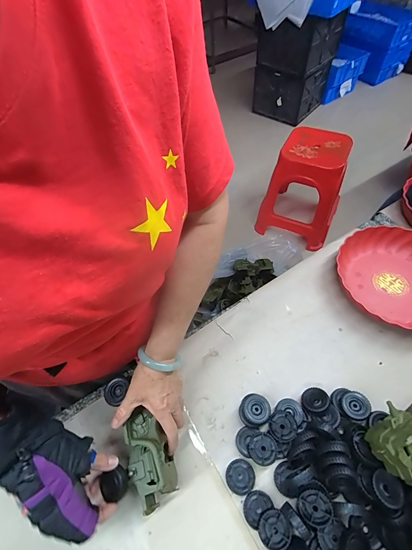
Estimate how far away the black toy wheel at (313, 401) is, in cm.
45.6
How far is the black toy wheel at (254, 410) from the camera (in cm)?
44.4
